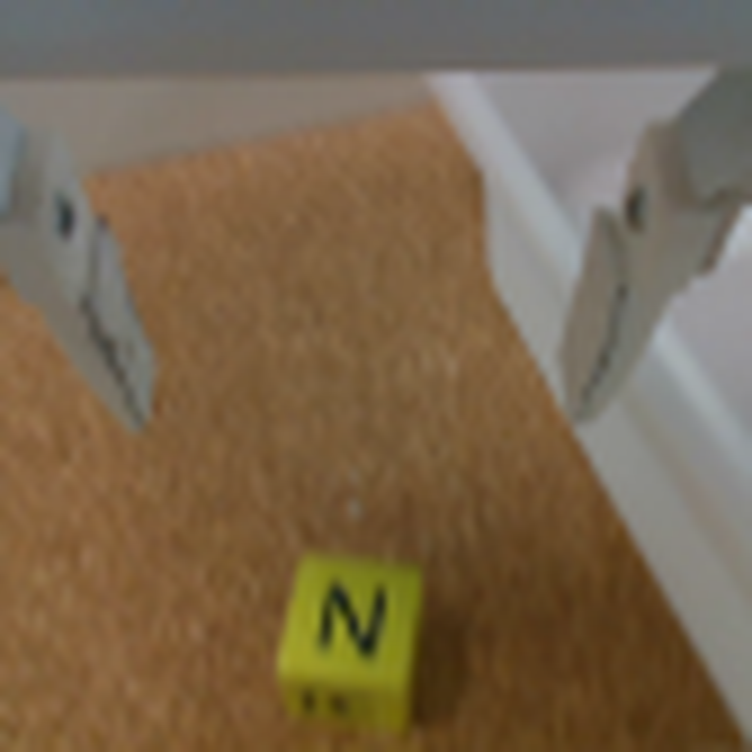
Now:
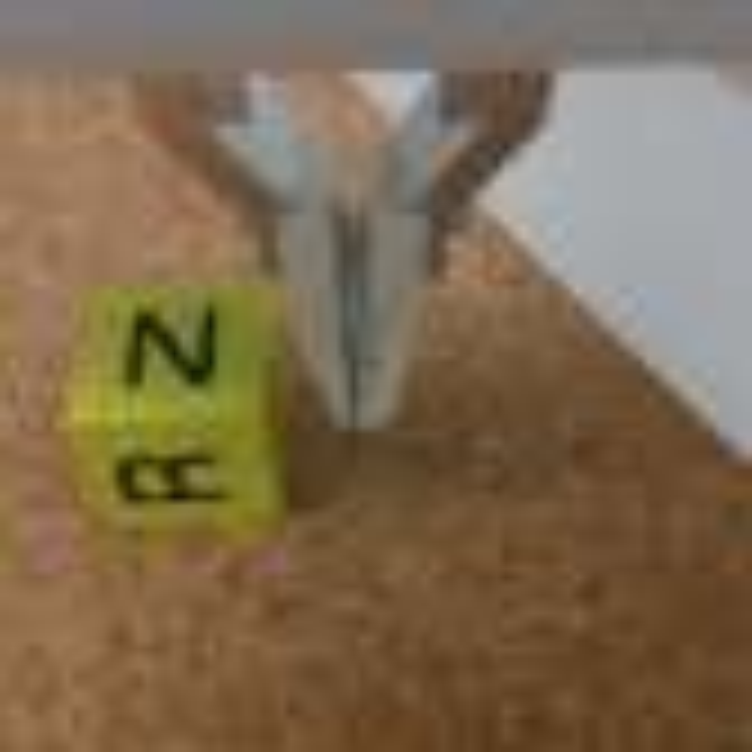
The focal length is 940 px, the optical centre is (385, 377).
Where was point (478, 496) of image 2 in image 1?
[551, 744]
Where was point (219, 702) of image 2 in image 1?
out of view
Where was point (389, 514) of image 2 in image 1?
[484, 746]
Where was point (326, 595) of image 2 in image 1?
out of view
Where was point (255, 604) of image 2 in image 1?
out of view
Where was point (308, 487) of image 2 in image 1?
[430, 710]
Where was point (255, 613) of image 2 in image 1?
out of view
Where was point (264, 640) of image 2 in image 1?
out of view
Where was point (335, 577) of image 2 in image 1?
out of view
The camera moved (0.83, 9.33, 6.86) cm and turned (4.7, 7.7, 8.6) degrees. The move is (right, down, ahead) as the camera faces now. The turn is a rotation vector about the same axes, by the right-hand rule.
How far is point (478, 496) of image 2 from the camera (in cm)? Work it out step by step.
Same point in image 1: (551, 744)
Lens distortion: small
With the camera's turn undone = (551, 744) rotated by (-4.7, -7.7, -8.6) degrees = (486, 807)
Parallax in y = 807 − 496 = 311 px
Pixels from centre = 807 − 377 = 430 px
Depth = (focal length × move down − pixels from centre × move ahead) / parallax = (940 × 9.33 − 430 × 6.86) / 311 = (8770.2 − 2949.8) / 311 = 5820.4 / 311 = 18.7 cm
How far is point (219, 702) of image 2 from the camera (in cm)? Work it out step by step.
Same point in image 1: out of view, so can't triangulate
Depth by eye ≈ 16.2 cm
